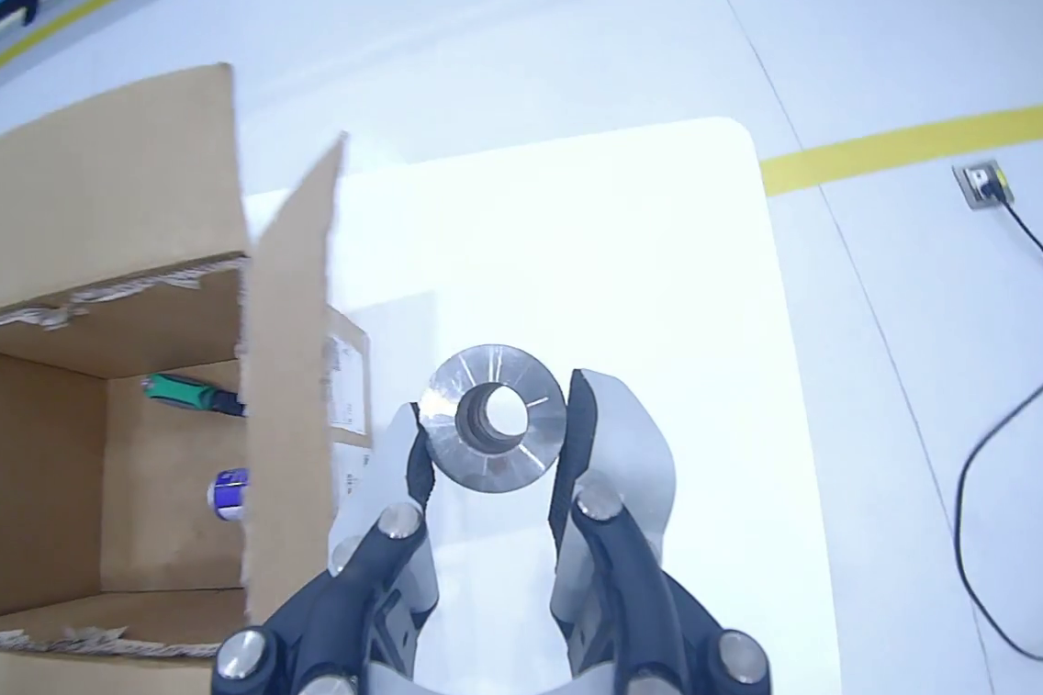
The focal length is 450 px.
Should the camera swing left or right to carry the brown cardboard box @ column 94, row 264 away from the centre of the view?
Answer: Right.
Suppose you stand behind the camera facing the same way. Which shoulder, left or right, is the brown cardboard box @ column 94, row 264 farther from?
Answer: Right.
